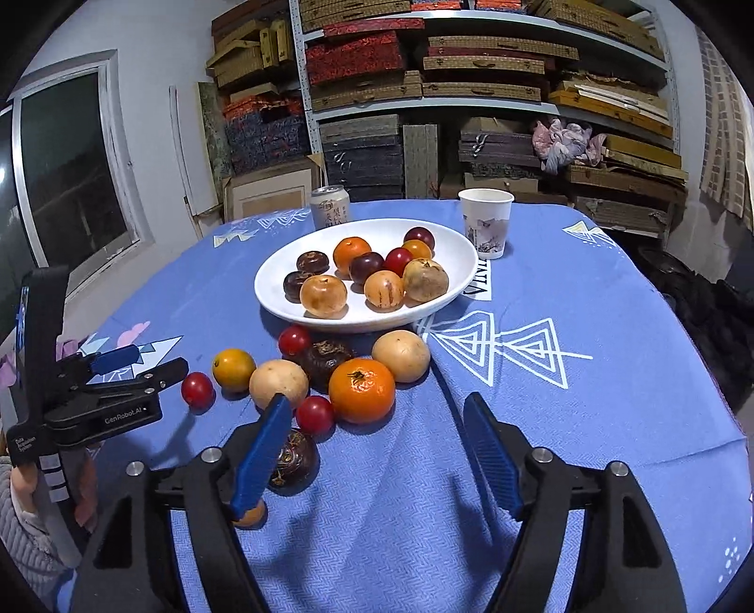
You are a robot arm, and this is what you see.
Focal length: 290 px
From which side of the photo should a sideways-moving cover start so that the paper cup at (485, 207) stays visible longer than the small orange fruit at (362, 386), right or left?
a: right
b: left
b
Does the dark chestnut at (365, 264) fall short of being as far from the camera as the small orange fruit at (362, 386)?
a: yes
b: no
b
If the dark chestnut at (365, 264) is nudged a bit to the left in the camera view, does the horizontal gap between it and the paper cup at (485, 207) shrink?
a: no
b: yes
a
